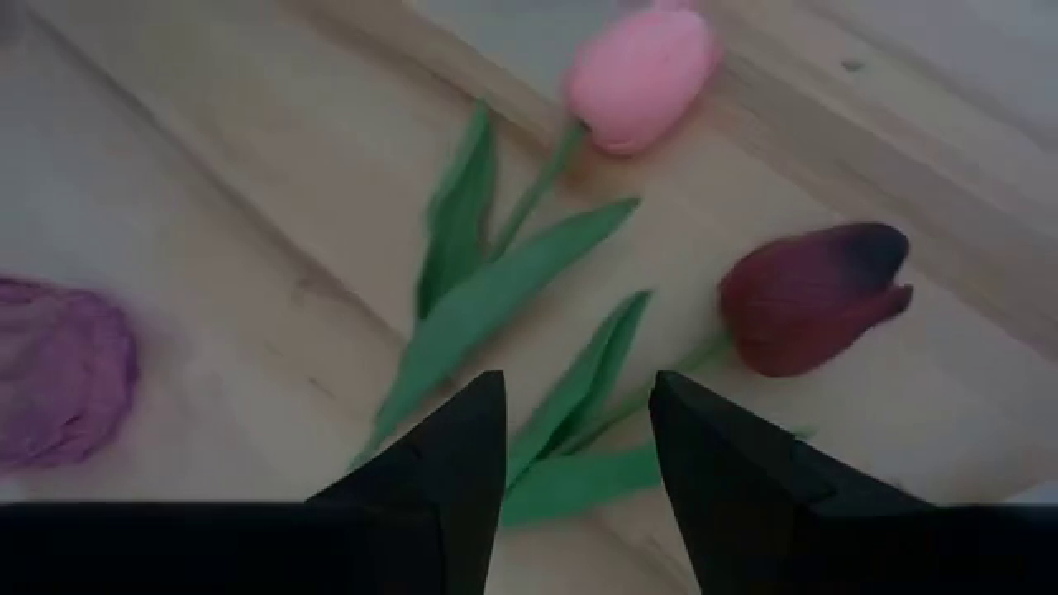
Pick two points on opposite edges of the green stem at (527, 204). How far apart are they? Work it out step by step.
Real size: about 5.2 cm
Edges: (491, 258), (583, 122)
Apparent size = sqrt((583 - 491)^2 + (258 - 122)^2) = 164 px
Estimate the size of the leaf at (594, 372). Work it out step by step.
Real size: about 6.7 cm
Edges: (511, 484), (647, 303)
Apparent size = sqrt((647 - 511)^2 + (484 - 303)^2) = 226 px
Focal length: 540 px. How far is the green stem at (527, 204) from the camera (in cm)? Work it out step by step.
Depth = focal length * real size / apparent size = 540 * 5.2 / 164 = 17.1 cm
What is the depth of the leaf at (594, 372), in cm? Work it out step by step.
Depth = focal length * real size / apparent size = 540 * 6.7 / 226 = 16.0 cm
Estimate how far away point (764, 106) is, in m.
0.164
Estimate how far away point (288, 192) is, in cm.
19.2
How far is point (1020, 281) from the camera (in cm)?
14.5
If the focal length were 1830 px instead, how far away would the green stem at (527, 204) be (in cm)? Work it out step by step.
Depth = focal length * real size / apparent size = 1830 * 5.2 / 164 = 58.0 cm
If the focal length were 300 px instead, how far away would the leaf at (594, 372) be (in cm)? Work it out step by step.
Depth = focal length * real size / apparent size = 300 * 6.7 / 226 = 8.9 cm
